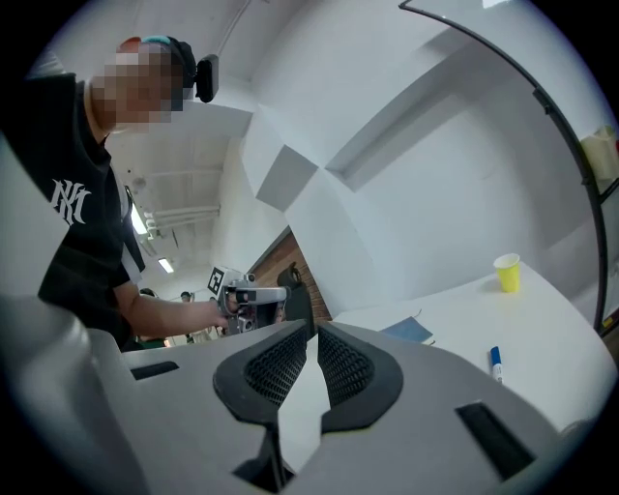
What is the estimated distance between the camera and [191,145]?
4.052 feet

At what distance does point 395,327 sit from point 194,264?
15.885 ft

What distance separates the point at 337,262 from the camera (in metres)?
0.708

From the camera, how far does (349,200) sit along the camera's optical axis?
2.188 feet

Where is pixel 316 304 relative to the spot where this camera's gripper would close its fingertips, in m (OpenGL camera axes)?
(0.053, -0.414, -1.084)

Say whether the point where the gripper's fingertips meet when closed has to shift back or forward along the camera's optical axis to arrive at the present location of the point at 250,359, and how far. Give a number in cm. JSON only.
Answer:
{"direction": "back", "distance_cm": 5.1}

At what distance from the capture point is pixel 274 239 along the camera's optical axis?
118.2 centimetres

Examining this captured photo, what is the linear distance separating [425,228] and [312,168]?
1.906 feet

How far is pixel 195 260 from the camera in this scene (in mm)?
3571

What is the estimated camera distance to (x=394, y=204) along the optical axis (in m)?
0.602

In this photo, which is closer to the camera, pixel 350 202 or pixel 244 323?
pixel 244 323

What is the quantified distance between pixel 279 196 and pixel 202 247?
11.853 feet

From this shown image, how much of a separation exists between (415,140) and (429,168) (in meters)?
0.137

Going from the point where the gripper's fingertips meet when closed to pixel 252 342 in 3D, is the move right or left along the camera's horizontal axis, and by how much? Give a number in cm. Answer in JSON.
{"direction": "left", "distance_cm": 2.5}

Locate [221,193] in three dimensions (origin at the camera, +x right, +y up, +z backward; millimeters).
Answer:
(-1352, 831, -1948)

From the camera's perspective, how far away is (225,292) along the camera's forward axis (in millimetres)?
270

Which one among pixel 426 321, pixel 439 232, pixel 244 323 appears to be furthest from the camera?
pixel 439 232

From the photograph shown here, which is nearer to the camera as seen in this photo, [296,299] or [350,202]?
[350,202]

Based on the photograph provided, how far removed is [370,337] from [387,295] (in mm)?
576

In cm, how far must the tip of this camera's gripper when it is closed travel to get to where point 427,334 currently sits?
36.3

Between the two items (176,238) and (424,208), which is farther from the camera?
(176,238)

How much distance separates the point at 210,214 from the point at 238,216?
101.5 cm

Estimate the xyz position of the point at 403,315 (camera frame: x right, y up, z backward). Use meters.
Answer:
(0.304, -0.221, -0.411)

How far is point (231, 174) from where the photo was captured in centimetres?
156.3

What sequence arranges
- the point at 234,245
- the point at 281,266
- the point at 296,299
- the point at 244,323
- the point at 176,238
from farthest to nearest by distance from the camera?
the point at 176,238, the point at 234,245, the point at 281,266, the point at 296,299, the point at 244,323

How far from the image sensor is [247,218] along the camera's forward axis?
57.38 inches

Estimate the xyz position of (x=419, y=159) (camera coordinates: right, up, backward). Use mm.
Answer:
(449, 374, -472)
